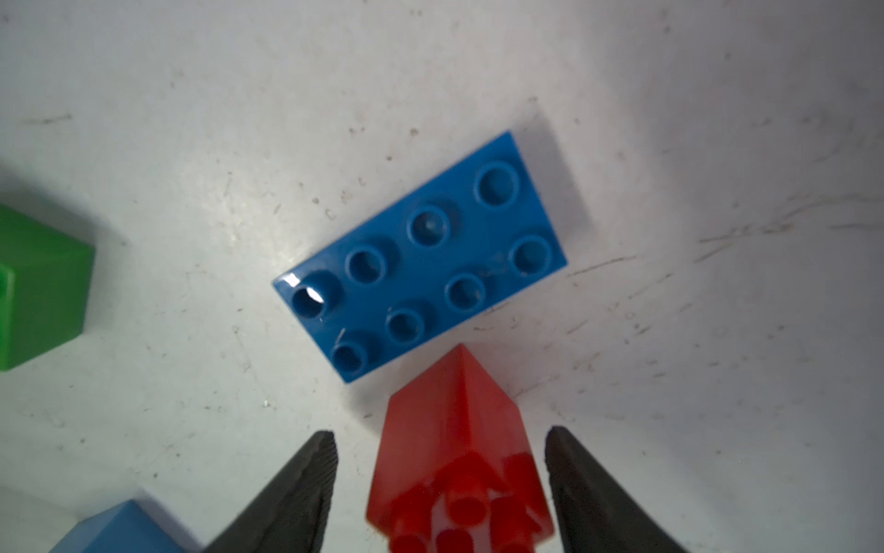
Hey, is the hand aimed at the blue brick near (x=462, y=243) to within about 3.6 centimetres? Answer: no
